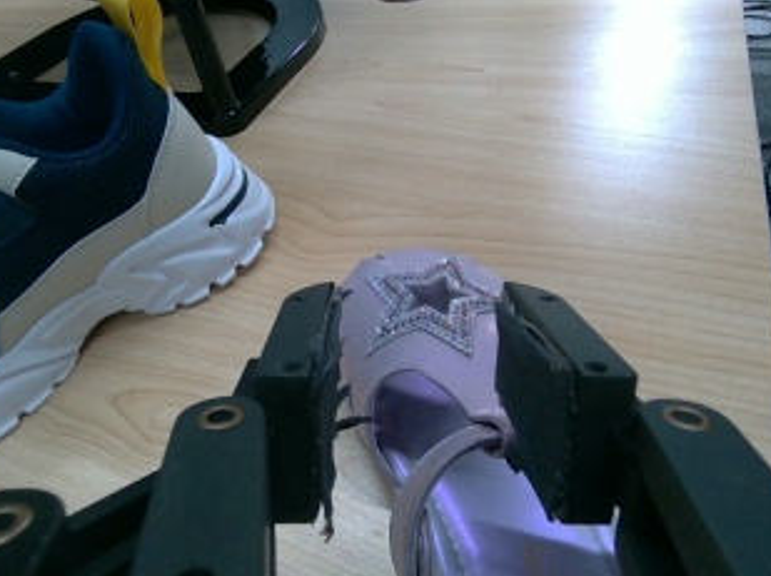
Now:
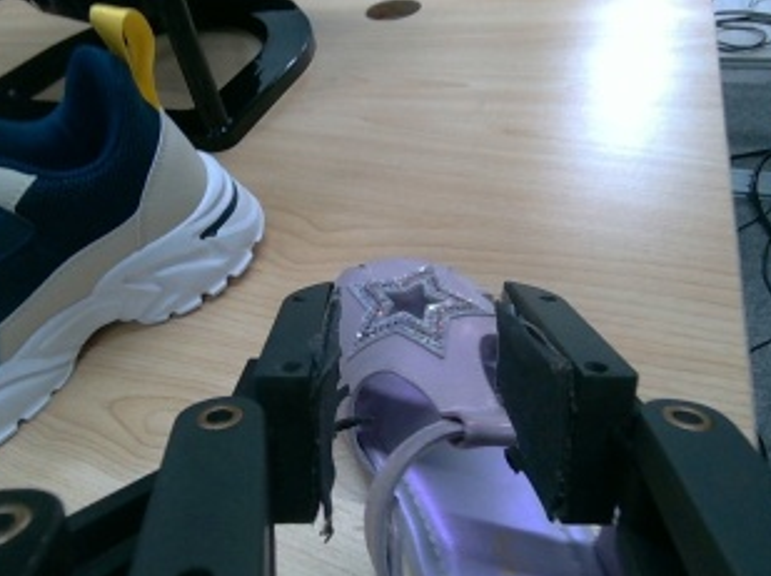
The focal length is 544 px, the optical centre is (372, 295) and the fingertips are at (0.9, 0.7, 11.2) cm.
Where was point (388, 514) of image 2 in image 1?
[418, 527]
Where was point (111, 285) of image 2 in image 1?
[115, 274]
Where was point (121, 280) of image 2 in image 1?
[126, 269]
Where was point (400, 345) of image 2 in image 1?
[424, 341]
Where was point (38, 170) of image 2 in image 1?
[40, 152]
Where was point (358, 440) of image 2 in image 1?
[377, 441]
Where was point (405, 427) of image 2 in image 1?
[427, 428]
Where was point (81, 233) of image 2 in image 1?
[84, 219]
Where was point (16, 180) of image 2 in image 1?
[16, 163]
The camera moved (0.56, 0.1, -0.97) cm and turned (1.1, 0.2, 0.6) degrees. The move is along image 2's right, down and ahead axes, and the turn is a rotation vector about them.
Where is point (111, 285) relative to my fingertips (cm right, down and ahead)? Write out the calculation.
In image 1: (115, 274)
Lens distortion: small
Corrected for the turn = (115, 274) rotated by (-1.1, -0.2, -0.6) degrees = (113, 287)
Shift in x = 113 − 111 = 2 px, too small to triangulate
Estimated depth ≈ 22.9 cm
Right of the camera = (x − centre x) × depth / focal length = (111 − 372) × 22.9 / 544 = -11.0 cm
Down from the camera = (y − centre y) × depth / focal length = (285 − 295) × 22.9 / 544 = -0.4 cm
From the fingertips = (right, down, depth) − fingertips = (-11.0, -0.4, 22.9) − (0.9, 0.7, 11.2) = (-11.9, -1.1, 11.7) cm
Would the fingertips close on that exact spot? no
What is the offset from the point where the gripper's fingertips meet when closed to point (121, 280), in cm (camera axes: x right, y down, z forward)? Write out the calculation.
In image 1: (126, 269)
Lens distortion: small
Corrected for the turn = (126, 269) rotated by (-1.1, -0.2, -0.6) degrees = (124, 282)
Shift in x = 124 − 121 = 3 px, too small to triangulate
Estimated depth ≈ 23.0 cm
Right of the camera = (x − centre x) × depth / focal length = (121 − 372) × 23.0 / 544 = -10.6 cm
Down from the camera = (y − centre y) × depth / focal length = (280 − 295) × 23.0 / 544 = -0.6 cm
From the fingertips = (right, down, depth) − fingertips = (-10.6, -0.6, 23.0) − (0.9, 0.7, 11.2) = (-11.5, -1.3, 11.8) cm
Would the fingertips close on that exact spot? no
